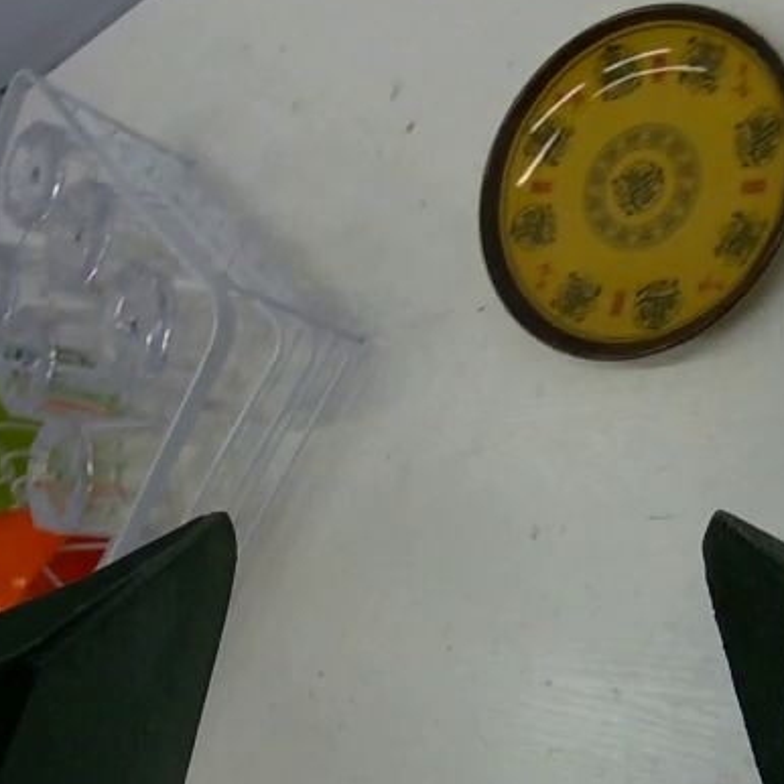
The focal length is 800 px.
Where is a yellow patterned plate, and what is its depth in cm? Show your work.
Pixel: (642, 181)
Edge pixels: (559, 348), (724, 17)
Span in the image = √((724 − 559)² + (348 − 17)²) = 370 px
Real span ≈ 14.7 cm
Distance from the camera = focal length × real span ÷ span in the image = 800 × 14.7 ÷ 370 = 31.8 cm
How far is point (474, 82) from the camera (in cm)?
40.9
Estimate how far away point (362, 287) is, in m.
0.452
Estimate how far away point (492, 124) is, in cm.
40.1
